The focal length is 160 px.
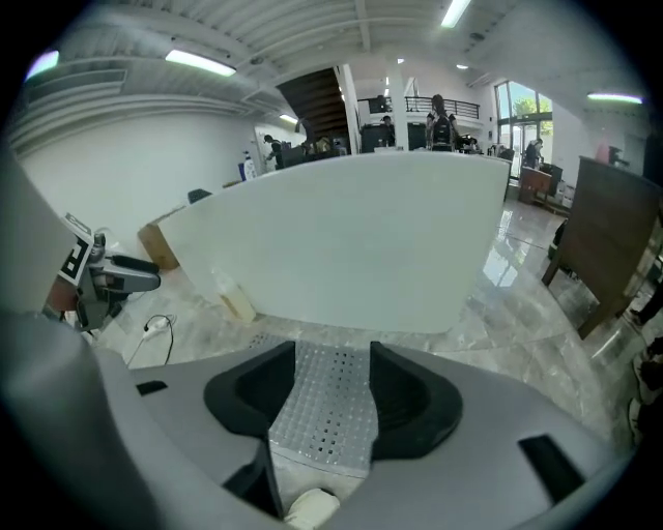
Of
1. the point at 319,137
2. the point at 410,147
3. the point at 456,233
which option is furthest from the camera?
the point at 319,137

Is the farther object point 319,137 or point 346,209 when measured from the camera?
point 319,137

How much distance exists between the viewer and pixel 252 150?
3.431 meters

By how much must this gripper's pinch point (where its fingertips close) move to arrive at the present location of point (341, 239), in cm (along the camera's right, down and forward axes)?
(3.0, -12.1, 27.9)

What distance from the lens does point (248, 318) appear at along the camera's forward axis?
68.8 centimetres

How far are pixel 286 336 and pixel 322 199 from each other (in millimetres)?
548

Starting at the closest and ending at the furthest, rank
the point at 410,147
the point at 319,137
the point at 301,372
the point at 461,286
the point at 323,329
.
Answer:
the point at 461,286 < the point at 301,372 < the point at 323,329 < the point at 410,147 < the point at 319,137

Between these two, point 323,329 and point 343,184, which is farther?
point 323,329

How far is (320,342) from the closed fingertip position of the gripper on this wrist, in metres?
0.519

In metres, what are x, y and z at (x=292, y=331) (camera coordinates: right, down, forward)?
(-0.167, 0.276, 0.627)

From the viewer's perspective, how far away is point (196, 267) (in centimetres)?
68.3

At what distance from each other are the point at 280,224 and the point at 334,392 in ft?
1.716

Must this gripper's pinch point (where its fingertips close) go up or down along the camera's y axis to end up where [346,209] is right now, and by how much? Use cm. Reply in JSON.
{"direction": "up", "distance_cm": 18.2}

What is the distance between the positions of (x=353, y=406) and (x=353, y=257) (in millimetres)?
430

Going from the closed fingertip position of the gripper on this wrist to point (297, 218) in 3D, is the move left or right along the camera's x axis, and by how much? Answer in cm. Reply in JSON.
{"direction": "left", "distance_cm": 8.0}

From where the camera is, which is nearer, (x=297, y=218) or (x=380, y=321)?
(x=297, y=218)

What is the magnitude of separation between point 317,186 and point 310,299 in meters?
0.378

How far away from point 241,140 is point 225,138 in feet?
1.842

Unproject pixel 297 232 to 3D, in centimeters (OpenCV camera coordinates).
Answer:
(-9.1, -9.2, 40.5)

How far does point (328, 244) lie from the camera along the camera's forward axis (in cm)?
40.4

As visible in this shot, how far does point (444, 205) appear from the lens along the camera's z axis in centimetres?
27.4

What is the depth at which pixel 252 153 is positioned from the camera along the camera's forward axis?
345.3 centimetres

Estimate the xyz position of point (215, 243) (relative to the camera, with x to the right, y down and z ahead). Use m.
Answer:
(-0.449, -0.090, 0.523)

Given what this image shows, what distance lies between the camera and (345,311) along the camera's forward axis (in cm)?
54.1

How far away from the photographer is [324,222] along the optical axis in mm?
371

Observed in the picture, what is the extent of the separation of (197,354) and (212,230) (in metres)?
0.602

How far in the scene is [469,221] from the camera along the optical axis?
27.2 cm
